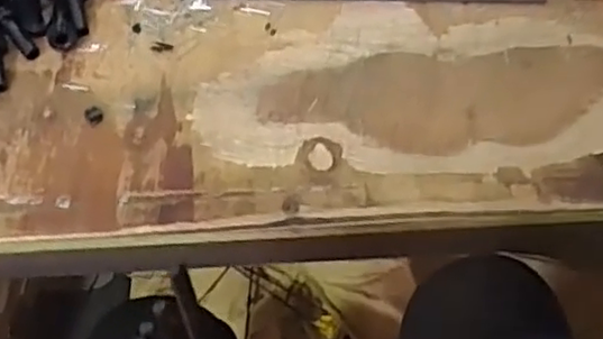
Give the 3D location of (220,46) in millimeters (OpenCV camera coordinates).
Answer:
(-51, -78, 474)

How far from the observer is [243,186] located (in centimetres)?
42.0

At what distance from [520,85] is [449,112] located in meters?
0.048

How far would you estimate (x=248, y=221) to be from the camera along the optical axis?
1.351 ft

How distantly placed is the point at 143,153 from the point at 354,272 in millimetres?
657

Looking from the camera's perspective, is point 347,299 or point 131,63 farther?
point 347,299

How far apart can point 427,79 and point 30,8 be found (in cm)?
25.6

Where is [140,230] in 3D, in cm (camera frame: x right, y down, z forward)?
(-8.8, 3.3, 41.1)

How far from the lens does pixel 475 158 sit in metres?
0.425

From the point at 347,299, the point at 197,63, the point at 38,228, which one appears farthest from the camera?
the point at 347,299

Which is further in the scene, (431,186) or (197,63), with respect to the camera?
(197,63)

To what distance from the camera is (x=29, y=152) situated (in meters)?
0.437

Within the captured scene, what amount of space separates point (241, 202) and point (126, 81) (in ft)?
0.378

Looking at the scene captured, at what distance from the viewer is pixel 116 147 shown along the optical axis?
1.434 feet

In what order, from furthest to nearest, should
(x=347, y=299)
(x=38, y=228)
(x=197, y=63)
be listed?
(x=347, y=299) → (x=197, y=63) → (x=38, y=228)

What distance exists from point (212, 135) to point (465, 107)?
5.89 inches

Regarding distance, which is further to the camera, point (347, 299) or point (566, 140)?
point (347, 299)

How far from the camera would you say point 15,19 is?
478 millimetres

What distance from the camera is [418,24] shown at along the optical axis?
1.561 feet

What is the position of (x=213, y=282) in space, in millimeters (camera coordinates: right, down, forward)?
(-130, 168, 1121)

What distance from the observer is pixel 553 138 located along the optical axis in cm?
42.8

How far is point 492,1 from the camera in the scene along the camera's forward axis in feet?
1.570

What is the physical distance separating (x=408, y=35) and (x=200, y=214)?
17.4cm
